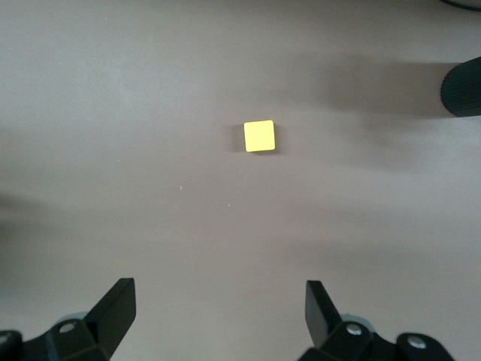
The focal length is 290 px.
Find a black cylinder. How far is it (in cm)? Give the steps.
Position in the image: (460, 89)
Opposite edges: (460, 64), (460, 116)
Span in pixels = 116 - 64 = 52 px
True span ≈ 8.7 cm
Distance from the camera = focal length × true span / span in pixels = 290 × 8.7 / 52 = 48.5 cm
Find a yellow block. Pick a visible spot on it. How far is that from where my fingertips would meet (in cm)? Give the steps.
Where the fingertips would meet: at (223, 287), depth ≈ 16.4 cm
Yellow block: at (260, 136), depth ≈ 49.3 cm
Ahead = object depth - fingertip depth = 49.3 - 16.4 = 32.9 cm
Right of the fingertips ≈ 4.1 cm
Down from the fingertips ≈ -13.6 cm
Straight-line distance = √(ahead² + right² + down²) = √(32.9² + 4.1² + (-13.6)²) = 35.8 cm
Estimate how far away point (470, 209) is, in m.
0.55
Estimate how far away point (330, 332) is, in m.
0.11
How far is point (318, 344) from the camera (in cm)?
12.7
